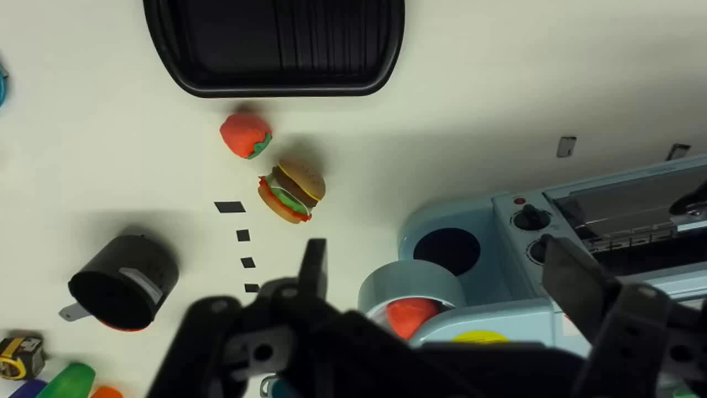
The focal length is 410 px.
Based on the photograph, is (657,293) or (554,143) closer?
(657,293)

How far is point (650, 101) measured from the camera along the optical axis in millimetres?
465

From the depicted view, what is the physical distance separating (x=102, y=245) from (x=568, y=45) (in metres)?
0.674

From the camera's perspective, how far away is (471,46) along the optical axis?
44.0 centimetres

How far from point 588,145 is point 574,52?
0.119 meters

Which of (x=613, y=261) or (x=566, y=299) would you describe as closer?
(x=566, y=299)

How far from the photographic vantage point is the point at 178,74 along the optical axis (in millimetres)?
444

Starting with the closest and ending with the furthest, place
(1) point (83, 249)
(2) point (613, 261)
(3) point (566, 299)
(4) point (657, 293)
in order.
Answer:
(4) point (657, 293) < (3) point (566, 299) < (2) point (613, 261) < (1) point (83, 249)

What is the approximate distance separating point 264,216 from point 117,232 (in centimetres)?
22.2

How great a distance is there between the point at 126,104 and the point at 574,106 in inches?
20.88

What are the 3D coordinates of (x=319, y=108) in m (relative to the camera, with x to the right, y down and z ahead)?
(-0.042, -0.109, 0.483)

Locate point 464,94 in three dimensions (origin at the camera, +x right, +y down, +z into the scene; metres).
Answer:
(0.127, -0.121, 0.468)

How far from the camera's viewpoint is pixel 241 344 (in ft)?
0.358

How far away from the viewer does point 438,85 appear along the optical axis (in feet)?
1.521

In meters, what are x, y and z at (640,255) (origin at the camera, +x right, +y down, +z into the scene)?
(0.340, 0.067, 0.482)

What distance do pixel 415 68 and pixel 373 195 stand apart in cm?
17.4

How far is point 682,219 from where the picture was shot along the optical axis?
1.089 feet

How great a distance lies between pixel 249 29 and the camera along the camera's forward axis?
1.429 ft

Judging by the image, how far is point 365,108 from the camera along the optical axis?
48.1cm

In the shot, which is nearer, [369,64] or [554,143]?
[369,64]

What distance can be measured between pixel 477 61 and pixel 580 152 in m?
0.180

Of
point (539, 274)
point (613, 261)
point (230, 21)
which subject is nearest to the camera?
point (539, 274)

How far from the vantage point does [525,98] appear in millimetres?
468
